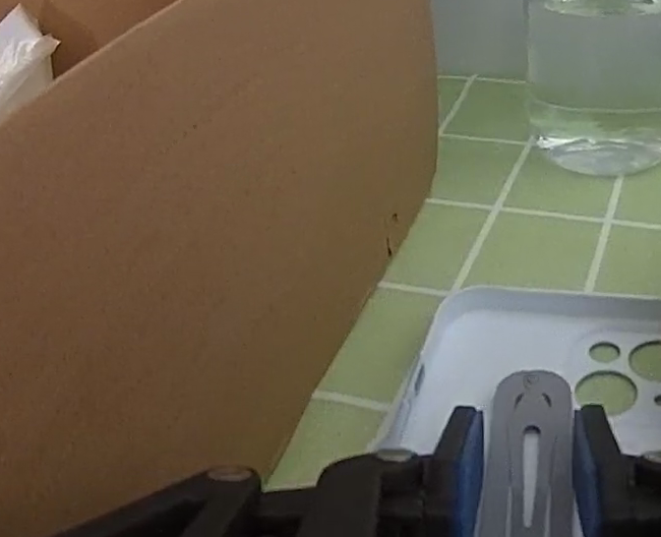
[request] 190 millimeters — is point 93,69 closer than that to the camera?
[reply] yes
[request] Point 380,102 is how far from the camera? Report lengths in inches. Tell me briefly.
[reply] In camera coordinates, point 380,102 has a depth of 8.5 inches.
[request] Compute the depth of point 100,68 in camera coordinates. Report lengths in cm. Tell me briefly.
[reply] Relative to the camera, point 100,68 sits at a depth of 11.5 centimeters.
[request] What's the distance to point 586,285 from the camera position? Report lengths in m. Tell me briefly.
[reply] Point 586,285 appears at a camera distance of 0.219 meters.
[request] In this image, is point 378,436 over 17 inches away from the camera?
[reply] no
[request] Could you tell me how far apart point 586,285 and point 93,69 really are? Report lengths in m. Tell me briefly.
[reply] The 3D distance between point 586,285 and point 93,69 comes to 0.161 meters.
